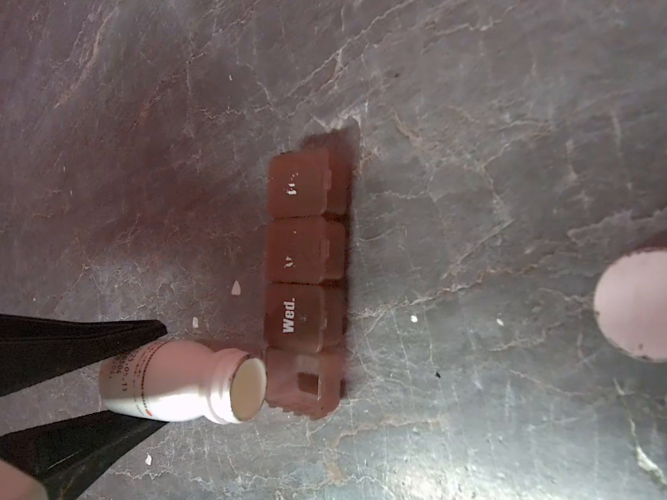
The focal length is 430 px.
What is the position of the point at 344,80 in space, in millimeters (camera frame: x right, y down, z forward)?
(7, -77, 220)

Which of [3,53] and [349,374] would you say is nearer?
[349,374]

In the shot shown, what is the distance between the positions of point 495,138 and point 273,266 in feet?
0.371

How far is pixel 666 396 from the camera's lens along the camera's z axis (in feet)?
0.397

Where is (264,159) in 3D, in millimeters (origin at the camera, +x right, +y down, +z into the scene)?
(-38, -47, 258)

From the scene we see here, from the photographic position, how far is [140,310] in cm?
34.6

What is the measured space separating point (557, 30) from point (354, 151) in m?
0.096

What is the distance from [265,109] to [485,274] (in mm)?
160

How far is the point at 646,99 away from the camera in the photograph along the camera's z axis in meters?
0.132

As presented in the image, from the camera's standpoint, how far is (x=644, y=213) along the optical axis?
0.426 ft

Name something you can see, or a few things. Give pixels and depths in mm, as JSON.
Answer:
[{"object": "white bottle", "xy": [174, 386], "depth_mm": 186}, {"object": "round white cap", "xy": [655, 304], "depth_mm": 116}]

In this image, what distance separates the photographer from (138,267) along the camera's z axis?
35.3cm

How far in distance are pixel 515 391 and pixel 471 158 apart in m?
0.087

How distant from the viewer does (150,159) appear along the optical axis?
1.138 ft

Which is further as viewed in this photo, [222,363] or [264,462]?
[264,462]

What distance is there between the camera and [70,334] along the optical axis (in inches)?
7.98

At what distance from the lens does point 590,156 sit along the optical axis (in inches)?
5.59

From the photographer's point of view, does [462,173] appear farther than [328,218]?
No
